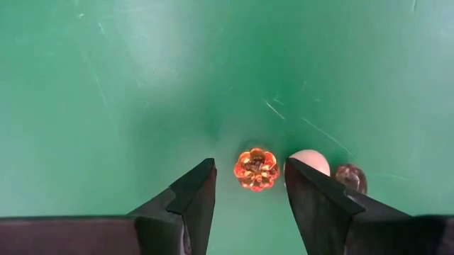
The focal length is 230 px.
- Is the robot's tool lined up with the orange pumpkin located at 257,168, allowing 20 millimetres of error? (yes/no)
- yes
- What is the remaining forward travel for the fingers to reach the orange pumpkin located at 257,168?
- 12 millimetres
